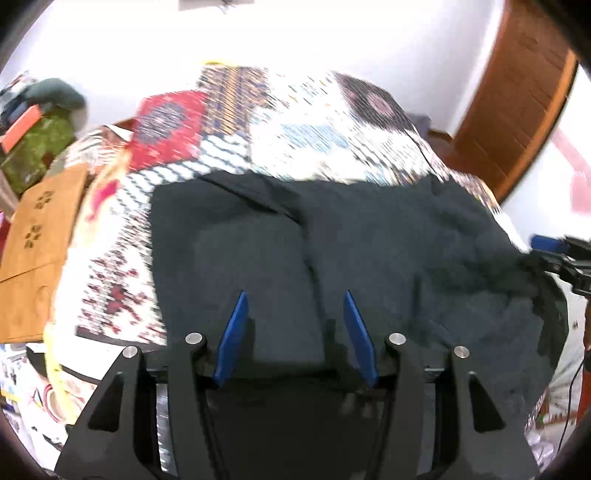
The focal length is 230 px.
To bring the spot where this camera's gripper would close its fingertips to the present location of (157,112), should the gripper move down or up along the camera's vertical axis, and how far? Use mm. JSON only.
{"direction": "up", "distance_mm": 277}

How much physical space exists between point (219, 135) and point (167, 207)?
0.20m

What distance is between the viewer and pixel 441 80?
1.24 metres

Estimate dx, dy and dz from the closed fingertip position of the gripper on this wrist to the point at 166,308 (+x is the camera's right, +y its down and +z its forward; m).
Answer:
(-0.095, 0.017, 0.011)

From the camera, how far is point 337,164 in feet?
0.99

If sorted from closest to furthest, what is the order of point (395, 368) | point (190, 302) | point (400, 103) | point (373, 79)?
point (395, 368) → point (190, 302) → point (373, 79) → point (400, 103)

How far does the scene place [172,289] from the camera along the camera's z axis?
5.96 inches

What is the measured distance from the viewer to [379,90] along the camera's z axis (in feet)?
1.83

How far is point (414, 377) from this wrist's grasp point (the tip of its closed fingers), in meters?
0.09

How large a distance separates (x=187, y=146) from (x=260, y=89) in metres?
0.23

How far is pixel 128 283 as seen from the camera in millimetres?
156

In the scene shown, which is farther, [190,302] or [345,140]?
[345,140]

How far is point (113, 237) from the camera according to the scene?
179 millimetres

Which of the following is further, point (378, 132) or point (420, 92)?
point (420, 92)

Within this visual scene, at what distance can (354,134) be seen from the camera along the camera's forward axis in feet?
1.20

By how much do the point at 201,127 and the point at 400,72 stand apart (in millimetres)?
1594

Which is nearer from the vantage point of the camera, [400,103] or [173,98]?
[173,98]

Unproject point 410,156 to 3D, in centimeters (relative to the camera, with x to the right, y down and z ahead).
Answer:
(22.0, -15.8, 37.9)

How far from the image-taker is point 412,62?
1.10m

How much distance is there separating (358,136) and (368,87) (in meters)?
0.34

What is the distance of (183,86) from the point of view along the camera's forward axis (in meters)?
0.36

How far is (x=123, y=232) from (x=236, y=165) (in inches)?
6.96

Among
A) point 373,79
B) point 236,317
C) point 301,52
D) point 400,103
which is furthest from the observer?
point 400,103

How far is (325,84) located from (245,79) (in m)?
0.20

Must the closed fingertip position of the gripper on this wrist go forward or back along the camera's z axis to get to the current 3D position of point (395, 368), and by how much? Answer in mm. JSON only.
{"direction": "back", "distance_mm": 70}

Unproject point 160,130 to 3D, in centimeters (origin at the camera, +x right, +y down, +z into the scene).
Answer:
(-24.4, -19.4, 32.2)

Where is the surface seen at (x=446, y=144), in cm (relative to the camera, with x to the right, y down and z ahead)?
(137.7, -85.6, 161.6)
